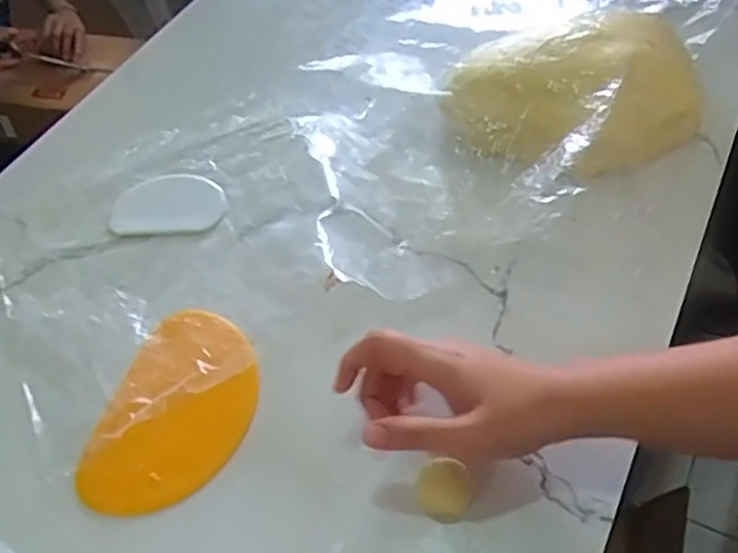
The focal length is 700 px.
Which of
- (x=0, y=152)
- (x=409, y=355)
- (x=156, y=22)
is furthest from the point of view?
(x=156, y=22)

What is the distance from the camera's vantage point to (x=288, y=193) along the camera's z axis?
1.911 ft

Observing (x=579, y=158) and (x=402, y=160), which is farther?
(x=402, y=160)

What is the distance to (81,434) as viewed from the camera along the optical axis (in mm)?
475

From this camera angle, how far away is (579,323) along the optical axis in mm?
509

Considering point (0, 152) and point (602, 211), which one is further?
point (0, 152)

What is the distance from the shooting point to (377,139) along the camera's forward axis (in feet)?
2.03

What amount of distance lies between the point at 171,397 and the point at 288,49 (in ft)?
1.30

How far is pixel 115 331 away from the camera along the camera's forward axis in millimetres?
526

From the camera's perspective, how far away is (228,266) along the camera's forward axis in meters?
0.55

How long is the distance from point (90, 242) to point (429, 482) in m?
0.35

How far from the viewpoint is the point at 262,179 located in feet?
1.99

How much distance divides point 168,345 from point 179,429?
2.79 inches

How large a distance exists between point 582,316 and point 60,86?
0.97m

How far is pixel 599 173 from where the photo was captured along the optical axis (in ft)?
1.72

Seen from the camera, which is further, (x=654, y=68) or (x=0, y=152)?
(x=0, y=152)

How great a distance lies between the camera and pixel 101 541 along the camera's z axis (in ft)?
1.41

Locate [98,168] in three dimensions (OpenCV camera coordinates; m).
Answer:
(-0.245, -0.098, 0.639)

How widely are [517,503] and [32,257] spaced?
0.43 metres

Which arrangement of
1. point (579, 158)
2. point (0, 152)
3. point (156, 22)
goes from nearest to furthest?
1. point (579, 158)
2. point (0, 152)
3. point (156, 22)

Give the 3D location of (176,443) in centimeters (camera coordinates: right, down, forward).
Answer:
(-12.5, 10.9, 45.8)

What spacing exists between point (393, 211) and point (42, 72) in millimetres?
824

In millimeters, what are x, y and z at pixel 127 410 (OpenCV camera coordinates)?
(-163, 90, 476)
